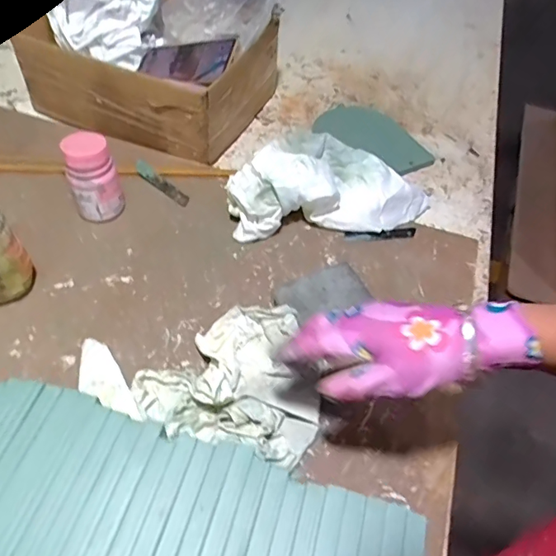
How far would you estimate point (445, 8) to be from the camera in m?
1.07

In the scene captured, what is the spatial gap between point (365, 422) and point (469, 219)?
354mm

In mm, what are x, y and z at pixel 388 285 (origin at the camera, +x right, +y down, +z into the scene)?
(133, 9, 585)

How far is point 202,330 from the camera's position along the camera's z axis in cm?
53.6

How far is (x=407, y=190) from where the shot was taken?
65.4 centimetres

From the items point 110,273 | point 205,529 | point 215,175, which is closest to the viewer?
point 205,529

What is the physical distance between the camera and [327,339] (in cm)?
36.2

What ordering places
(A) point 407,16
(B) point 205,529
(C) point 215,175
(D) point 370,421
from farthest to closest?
(A) point 407,16 > (C) point 215,175 > (D) point 370,421 > (B) point 205,529

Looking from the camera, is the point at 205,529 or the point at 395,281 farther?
the point at 395,281

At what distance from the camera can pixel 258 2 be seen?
76.8cm

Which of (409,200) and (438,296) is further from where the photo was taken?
(409,200)

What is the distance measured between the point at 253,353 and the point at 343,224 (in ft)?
0.74

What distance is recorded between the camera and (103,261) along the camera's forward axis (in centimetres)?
58.6

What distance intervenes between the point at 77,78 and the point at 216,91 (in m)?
0.20

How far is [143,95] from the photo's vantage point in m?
0.65

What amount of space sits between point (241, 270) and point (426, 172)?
0.35 meters

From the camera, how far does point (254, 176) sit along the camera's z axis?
0.60 meters

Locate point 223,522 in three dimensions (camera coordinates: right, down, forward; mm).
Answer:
(-32, 143, 285)

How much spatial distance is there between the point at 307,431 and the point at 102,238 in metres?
0.34

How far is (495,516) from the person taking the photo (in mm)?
1297

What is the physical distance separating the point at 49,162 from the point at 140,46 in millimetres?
232

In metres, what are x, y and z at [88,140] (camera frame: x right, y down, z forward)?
(-0.217, -0.157, 0.560)
